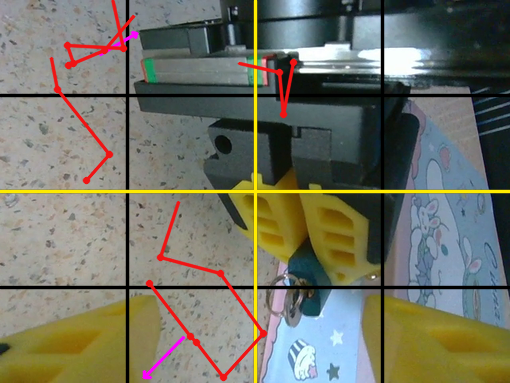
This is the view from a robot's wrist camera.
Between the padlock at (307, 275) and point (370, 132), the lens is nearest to point (370, 132).
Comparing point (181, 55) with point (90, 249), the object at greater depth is point (90, 249).
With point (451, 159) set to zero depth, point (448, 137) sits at 22.4 cm.
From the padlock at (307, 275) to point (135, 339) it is 6.2 cm.
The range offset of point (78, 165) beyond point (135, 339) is 5.2 cm.
